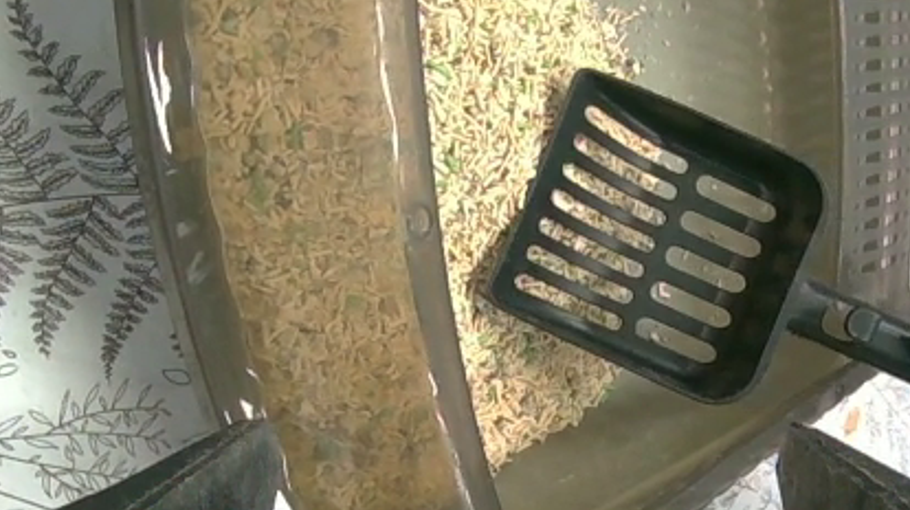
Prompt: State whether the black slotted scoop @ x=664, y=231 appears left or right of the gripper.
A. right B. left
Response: A

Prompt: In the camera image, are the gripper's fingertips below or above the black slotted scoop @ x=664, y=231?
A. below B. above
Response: A

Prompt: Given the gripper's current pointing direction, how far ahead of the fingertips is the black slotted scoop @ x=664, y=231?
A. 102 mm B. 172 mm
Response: B

